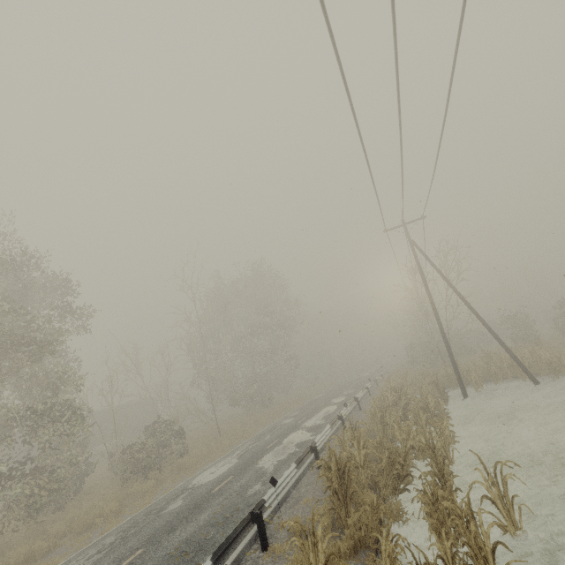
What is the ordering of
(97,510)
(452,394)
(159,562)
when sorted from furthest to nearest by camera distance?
(452,394)
(97,510)
(159,562)

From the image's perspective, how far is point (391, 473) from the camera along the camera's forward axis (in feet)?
29.8

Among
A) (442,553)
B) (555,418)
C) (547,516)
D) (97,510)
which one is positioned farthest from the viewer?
(97,510)

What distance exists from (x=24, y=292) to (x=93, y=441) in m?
26.5

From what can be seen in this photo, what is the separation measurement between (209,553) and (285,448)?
8.44 m

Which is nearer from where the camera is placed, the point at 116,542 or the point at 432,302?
the point at 116,542

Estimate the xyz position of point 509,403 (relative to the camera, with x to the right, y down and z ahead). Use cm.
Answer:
(1202, 642, 1494)

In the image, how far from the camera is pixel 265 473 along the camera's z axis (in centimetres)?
1277

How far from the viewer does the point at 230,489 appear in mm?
11953

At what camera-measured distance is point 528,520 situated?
7.01m

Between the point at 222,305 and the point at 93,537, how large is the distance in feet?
74.5

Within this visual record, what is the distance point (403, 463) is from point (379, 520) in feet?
7.51

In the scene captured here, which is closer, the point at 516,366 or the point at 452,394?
the point at 516,366

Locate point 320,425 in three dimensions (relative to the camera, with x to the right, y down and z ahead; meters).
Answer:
(2.50, 9.57, 18.84)

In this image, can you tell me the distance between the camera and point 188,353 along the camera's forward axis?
27500 mm

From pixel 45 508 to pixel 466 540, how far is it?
2367cm

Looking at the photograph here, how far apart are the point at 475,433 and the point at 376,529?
28.3 feet

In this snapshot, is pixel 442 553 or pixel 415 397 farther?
pixel 415 397

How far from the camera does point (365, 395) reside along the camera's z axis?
87.3 ft

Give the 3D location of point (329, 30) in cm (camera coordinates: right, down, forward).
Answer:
(95, -508, 569)

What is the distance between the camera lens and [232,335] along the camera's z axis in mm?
34656
